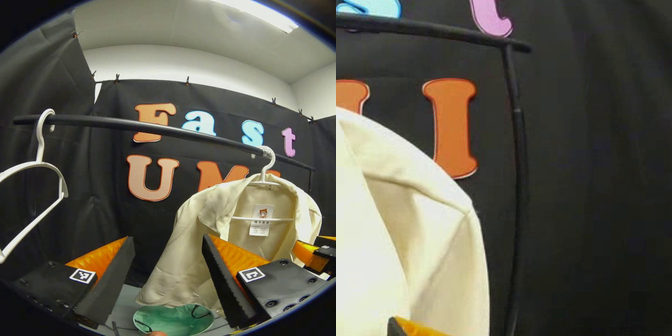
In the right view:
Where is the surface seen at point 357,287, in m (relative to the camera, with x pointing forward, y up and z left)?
(0.169, -0.073, 0.072)

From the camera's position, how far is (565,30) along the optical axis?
1.365 m

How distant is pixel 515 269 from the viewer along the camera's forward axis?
0.525 meters

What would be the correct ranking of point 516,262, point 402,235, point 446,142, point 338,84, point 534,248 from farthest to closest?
point 534,248
point 446,142
point 338,84
point 516,262
point 402,235

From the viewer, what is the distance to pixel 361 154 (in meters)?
0.199

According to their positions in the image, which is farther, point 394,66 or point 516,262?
point 394,66

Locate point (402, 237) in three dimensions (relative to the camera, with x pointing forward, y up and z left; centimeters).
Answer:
(20.5, -4.7, 5.9)

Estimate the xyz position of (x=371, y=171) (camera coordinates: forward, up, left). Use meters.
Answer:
(0.200, -0.003, 0.079)

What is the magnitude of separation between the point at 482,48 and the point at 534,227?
0.657 metres

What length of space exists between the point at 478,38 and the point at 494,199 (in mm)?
692

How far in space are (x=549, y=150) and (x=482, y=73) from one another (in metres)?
0.364

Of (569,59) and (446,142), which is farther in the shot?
(569,59)

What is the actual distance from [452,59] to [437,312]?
3.084ft

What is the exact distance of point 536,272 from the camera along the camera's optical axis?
1.221 metres

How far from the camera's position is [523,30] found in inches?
48.47

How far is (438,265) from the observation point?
0.203 meters

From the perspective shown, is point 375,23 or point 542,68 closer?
point 375,23

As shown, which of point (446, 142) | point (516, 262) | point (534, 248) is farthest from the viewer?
point (534, 248)

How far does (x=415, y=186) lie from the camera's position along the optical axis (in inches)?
8.20

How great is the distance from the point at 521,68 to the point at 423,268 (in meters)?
1.092

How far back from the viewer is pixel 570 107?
1311 millimetres

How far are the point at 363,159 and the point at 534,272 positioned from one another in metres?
1.112

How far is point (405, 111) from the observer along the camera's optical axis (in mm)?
920
